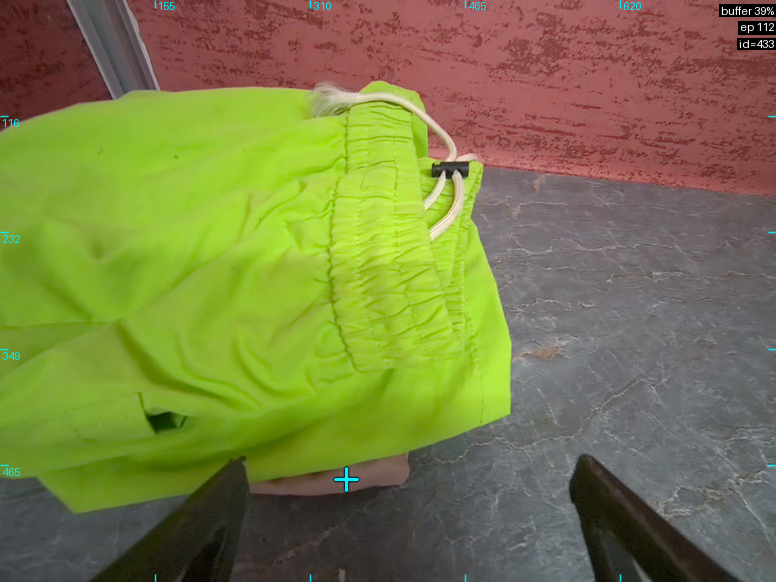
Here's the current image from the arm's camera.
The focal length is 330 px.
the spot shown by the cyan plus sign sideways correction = left by 2.9 centimetres
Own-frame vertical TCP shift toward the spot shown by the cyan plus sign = down
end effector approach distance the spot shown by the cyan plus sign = 4.1 centimetres
